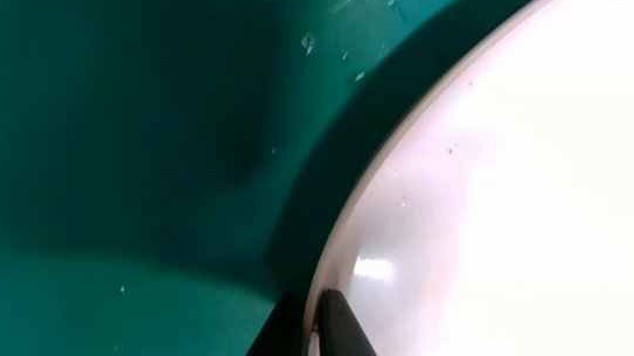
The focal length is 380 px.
1. ok so the tray floor near (112, 139) and the plate near (520, 199), which one is further away from the camera in this shot
The plate
2. What's the depth to the surface at (86, 48)?
2.8 inches
3. Camera distance of the surface at (99, 337)?
3.8 inches
4. What's the camera's distance to the surface at (430, 221)?
3.9 inches
5. I'd like the distance from the camera to the surface at (203, 251).
3.6 inches
6. need distance the tray floor near (112, 139) to the plate near (520, 199)
4.0 inches
